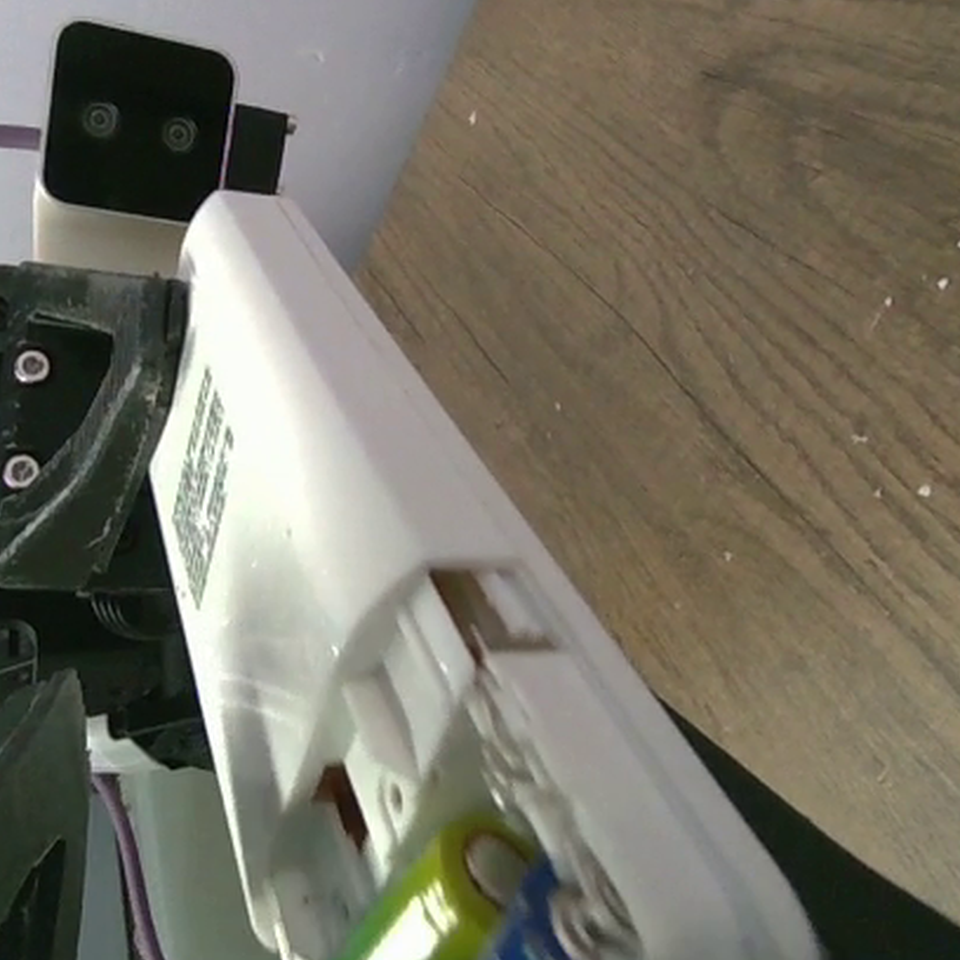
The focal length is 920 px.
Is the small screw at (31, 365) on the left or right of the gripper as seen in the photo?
left
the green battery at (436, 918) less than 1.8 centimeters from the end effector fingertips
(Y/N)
N
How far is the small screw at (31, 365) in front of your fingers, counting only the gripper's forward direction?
9.6 centimeters
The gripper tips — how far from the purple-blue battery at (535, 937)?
4.1 centimeters
